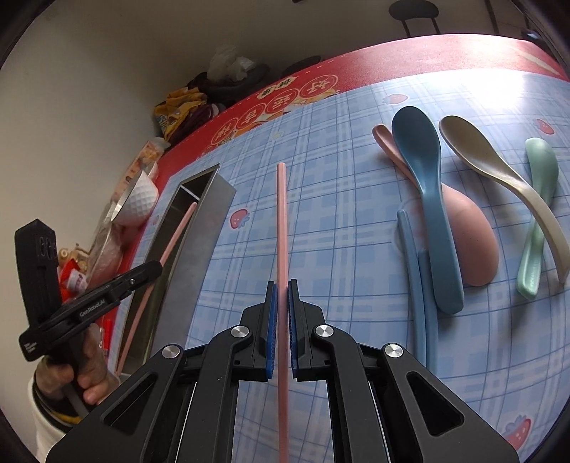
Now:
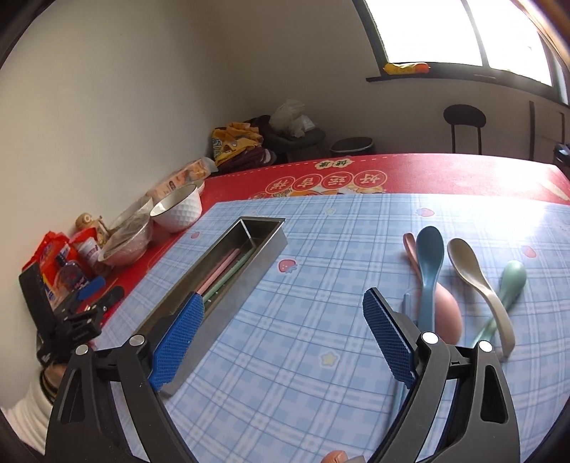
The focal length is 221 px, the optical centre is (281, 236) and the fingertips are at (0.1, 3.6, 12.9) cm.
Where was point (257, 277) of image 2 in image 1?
[209, 245]
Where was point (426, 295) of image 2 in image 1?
[431, 207]
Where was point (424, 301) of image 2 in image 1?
[430, 216]
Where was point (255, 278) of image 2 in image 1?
[206, 248]
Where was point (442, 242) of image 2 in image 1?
[431, 123]
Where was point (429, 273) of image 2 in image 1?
[426, 172]
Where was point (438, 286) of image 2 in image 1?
[445, 188]
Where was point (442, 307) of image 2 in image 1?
[460, 220]
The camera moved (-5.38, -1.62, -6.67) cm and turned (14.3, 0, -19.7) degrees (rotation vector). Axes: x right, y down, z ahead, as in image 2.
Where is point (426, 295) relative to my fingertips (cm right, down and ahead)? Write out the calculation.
Match in image 1: (431, 207)
Lens distortion: too large to triangulate
Depth ≈ 16.4 cm
Right of the camera ≈ 13.3 cm
Down from the camera ≈ 5.4 cm
Offset = (right, down, depth) − fingertips = (13.3, 5.4, 16.4) − (0.1, 3.6, 12.9) = (13.2, 1.8, 3.5) cm
Would closing now pinch that exact spot? no
